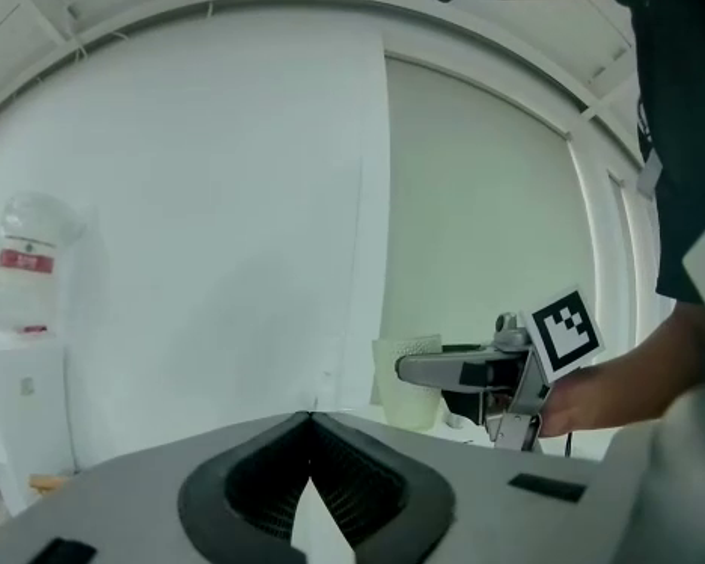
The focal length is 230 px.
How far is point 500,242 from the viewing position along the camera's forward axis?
977mm

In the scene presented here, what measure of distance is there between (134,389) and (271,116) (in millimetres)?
1013

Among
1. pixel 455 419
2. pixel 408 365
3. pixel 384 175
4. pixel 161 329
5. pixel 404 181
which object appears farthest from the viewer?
pixel 404 181

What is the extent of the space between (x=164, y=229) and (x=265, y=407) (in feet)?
2.01

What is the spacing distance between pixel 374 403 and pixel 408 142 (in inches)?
41.12

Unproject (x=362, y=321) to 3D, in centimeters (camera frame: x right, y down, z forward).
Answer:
(2.8, 10.9, 62.0)

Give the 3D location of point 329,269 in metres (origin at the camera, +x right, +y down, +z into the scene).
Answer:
(-0.063, -0.036, 0.625)

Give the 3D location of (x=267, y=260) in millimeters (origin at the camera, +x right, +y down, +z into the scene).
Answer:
(-232, -63, 595)

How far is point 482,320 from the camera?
35.22 inches

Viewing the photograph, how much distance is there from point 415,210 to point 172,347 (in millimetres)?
969

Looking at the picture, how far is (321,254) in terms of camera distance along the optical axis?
628mm

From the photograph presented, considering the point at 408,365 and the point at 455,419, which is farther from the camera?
the point at 455,419

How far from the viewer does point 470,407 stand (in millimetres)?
238

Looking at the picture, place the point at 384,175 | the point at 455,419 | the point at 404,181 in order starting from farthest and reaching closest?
the point at 404,181, the point at 384,175, the point at 455,419

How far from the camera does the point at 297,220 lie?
24.81 inches

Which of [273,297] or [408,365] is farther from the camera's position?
[273,297]

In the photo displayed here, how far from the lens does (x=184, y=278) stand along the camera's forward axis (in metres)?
0.54

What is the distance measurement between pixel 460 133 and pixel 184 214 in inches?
50.42

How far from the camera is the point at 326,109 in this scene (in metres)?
0.72

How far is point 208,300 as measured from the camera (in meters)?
0.54

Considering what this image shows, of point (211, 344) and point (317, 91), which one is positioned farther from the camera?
point (317, 91)

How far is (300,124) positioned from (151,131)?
1.910 feet

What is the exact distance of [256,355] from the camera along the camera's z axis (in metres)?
0.55
